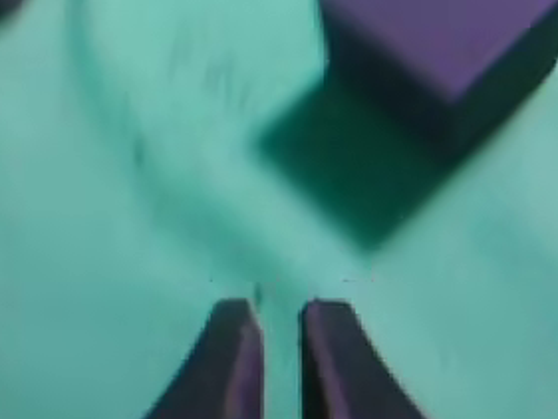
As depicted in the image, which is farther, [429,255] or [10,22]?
[10,22]

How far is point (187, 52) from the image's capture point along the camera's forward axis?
1.117ft

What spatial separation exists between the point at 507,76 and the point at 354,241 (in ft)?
0.228

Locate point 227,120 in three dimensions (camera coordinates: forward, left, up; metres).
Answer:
(0.329, 0.018, 0.030)

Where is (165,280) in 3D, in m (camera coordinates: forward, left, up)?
(0.312, 0.036, -0.022)

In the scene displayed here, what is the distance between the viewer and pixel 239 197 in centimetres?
31.9

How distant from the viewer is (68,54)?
0.346 m

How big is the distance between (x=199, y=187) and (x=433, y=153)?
0.077 meters

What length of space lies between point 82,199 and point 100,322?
0.042 m

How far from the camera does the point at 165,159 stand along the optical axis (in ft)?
1.071

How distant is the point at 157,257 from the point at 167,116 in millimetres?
50

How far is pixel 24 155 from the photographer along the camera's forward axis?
33.3 cm

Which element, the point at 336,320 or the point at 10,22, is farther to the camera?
the point at 10,22

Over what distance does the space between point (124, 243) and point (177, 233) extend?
18 millimetres

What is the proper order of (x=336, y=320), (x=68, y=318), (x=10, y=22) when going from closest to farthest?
(x=336, y=320) → (x=68, y=318) → (x=10, y=22)

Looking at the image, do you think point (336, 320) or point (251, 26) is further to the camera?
point (251, 26)

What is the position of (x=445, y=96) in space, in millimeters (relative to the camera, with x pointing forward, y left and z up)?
(268, -46, 31)

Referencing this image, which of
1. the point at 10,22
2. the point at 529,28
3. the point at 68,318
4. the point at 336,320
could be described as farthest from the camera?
the point at 10,22

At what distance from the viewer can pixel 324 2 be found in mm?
284

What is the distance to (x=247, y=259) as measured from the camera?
31.1 centimetres

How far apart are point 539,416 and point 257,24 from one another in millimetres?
157

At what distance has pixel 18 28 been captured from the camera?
13.85 inches

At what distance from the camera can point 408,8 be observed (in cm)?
27.9
